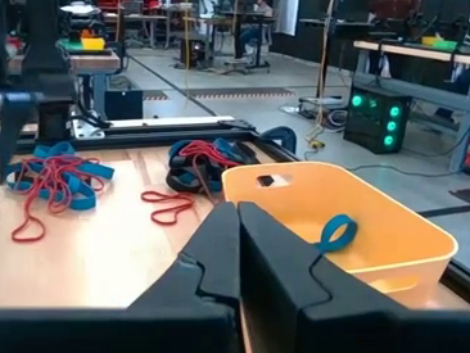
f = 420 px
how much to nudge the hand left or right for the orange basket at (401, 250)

For the orange basket at (401, 250): 0.184 meters to the right.

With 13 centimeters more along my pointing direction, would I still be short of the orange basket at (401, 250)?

yes

